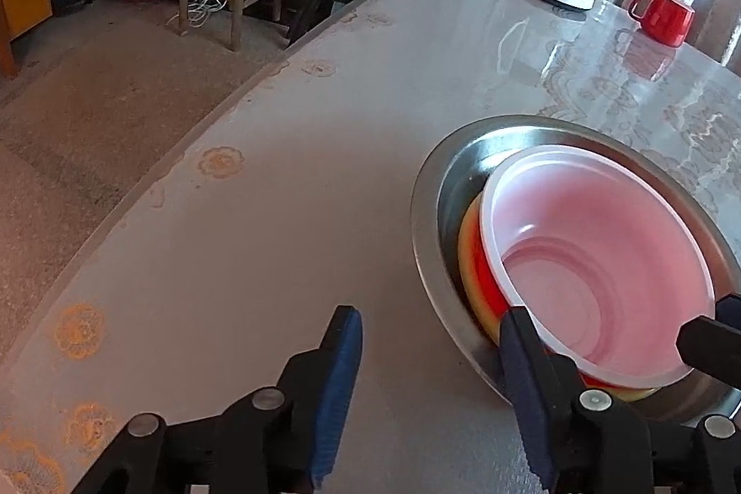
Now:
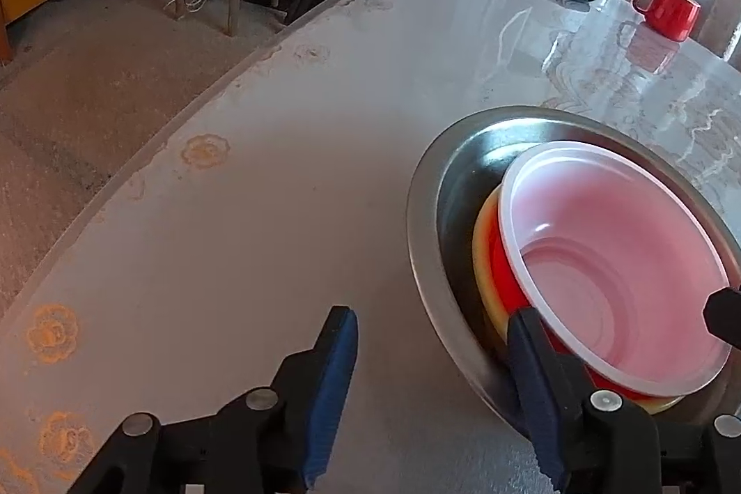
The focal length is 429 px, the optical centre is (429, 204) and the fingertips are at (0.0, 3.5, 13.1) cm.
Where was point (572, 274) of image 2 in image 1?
[559, 270]
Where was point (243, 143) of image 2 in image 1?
[256, 154]
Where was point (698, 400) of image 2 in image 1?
[682, 390]
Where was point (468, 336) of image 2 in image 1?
[466, 322]
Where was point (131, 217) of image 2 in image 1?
[152, 223]
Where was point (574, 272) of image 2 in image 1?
[561, 269]
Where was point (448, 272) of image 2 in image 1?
[447, 267]
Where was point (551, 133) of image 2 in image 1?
[543, 139]
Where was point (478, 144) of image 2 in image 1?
[474, 151]
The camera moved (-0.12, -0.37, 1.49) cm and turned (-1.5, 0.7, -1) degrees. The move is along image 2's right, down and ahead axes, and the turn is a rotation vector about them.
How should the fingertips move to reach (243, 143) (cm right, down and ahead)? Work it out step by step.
In image 1: (256, 154)
Lens distortion: too large to triangulate
Depth ≈ 21.1 cm
Right of the camera ≈ -9.9 cm
Down from the camera ≈ -3.2 cm
Offset = (right, down, depth) - fingertips = (-9.9, -3.2, 21.1) - (0.0, 3.5, 13.1) = (-9.9, -6.7, 8.0) cm
If I closed now, would that point be between the fingertips? no
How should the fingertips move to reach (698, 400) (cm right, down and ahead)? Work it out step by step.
In image 1: (682, 390)
Lens distortion: too large to triangulate
Depth ≈ 13.2 cm
Right of the camera ≈ 10.7 cm
Down from the camera ≈ 7.8 cm
Offset = (right, down, depth) - fingertips = (10.7, 7.8, 13.2) - (0.0, 3.5, 13.1) = (10.7, 4.3, 0.1) cm
If I closed now, would that point be between the fingertips? no
